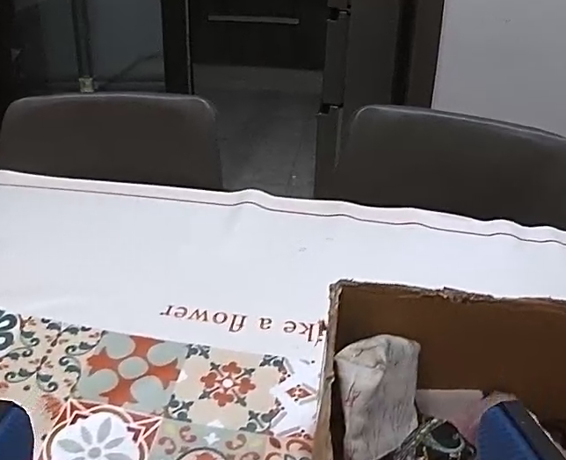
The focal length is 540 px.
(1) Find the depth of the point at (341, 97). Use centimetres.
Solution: 177.1
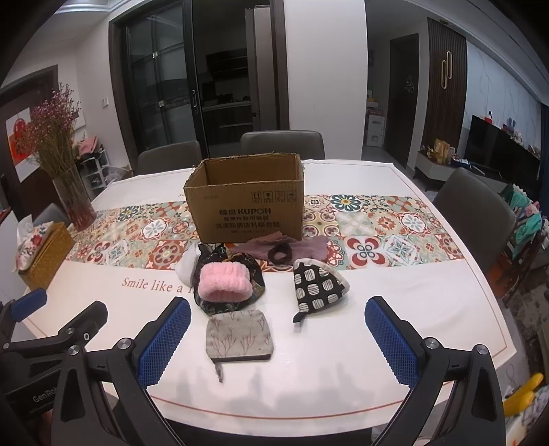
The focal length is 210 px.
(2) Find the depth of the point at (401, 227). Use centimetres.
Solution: 49.1
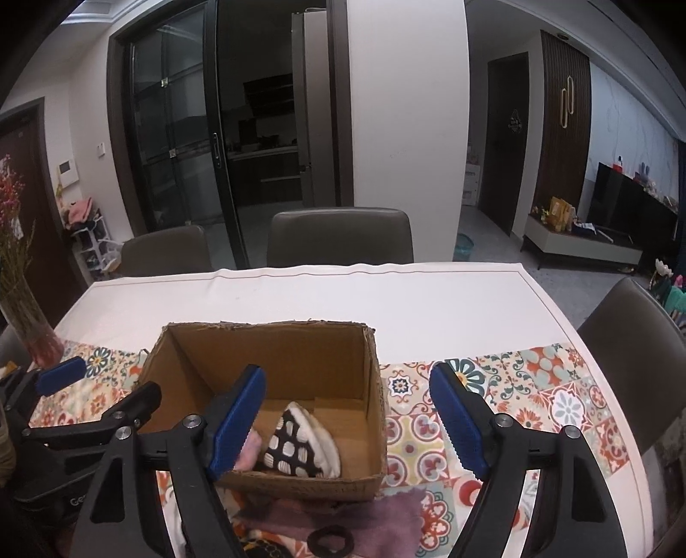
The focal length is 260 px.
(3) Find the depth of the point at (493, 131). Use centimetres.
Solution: 250.1
